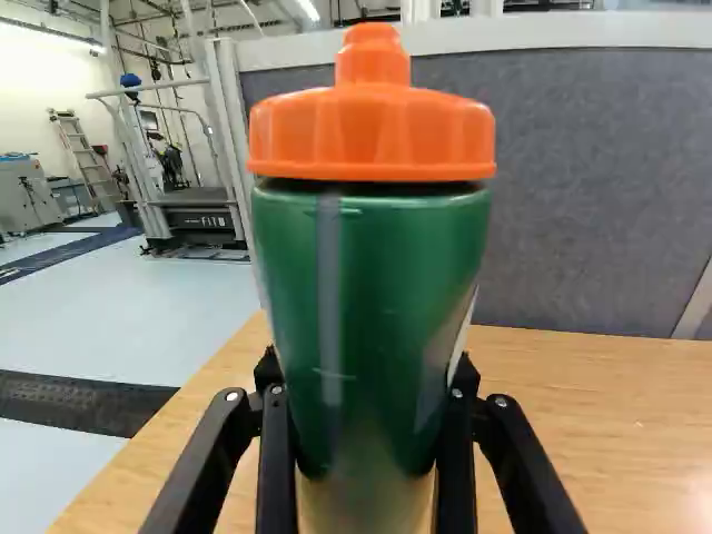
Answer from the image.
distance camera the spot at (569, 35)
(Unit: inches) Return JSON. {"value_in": 13.7}
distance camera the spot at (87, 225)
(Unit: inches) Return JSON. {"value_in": 166.4}
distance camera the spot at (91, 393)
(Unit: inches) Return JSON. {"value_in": 48.9}
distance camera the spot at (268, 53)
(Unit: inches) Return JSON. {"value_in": 16.2}
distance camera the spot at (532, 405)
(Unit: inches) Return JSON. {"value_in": 14.5}
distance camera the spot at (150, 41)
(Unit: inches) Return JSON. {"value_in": 156.9}
